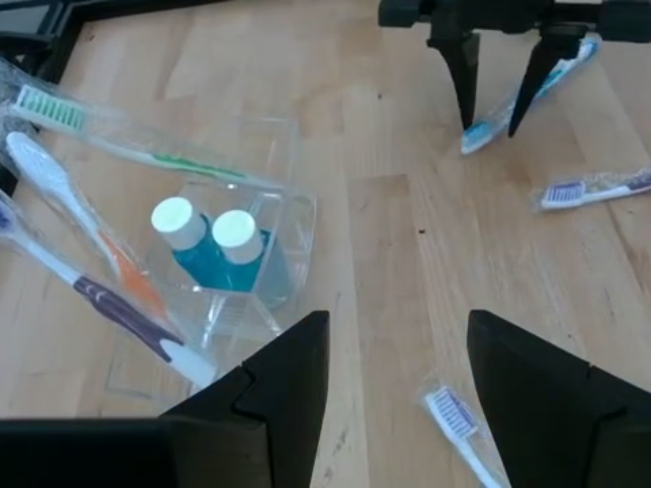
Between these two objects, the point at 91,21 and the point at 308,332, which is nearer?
the point at 308,332

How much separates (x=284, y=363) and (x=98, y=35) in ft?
1.84

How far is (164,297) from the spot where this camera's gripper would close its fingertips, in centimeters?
15.0

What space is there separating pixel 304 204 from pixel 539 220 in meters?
0.17

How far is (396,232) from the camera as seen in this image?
320mm

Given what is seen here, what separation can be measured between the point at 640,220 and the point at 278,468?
12.81 inches

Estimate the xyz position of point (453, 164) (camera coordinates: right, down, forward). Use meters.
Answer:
(0.102, -0.063, 0.342)

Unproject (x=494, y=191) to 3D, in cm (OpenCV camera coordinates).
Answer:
(12.8, -3.9, 32.4)

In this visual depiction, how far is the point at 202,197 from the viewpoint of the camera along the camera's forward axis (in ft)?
1.20

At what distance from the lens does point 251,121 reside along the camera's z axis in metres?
0.40

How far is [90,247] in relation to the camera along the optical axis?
21.3 centimetres

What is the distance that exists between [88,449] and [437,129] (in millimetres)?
363

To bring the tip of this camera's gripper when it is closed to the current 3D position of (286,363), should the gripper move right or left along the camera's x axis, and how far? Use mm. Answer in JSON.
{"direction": "left", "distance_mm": 24}

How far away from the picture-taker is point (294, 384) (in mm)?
72

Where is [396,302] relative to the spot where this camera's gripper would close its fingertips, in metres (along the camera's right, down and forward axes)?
(0.030, 0.019, 0.184)

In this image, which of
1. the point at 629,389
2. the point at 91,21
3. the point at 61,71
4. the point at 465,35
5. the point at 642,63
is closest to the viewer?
the point at 629,389

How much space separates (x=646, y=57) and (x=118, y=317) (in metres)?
0.46

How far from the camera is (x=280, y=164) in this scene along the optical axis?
1.222ft

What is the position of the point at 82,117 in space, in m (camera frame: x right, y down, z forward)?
(-0.118, -0.062, 0.222)

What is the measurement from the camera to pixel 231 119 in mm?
409

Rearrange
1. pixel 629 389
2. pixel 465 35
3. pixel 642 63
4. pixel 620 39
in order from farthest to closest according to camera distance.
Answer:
pixel 642 63 → pixel 465 35 → pixel 620 39 → pixel 629 389

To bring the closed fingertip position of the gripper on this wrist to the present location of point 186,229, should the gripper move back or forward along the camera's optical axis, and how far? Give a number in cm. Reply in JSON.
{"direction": "forward", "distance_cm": 12.7}

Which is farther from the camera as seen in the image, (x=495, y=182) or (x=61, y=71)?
(x=61, y=71)

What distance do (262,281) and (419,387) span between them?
0.381 feet

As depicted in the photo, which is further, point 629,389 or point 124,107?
point 124,107

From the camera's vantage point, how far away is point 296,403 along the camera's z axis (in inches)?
2.91

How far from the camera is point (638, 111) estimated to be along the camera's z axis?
13.34 inches
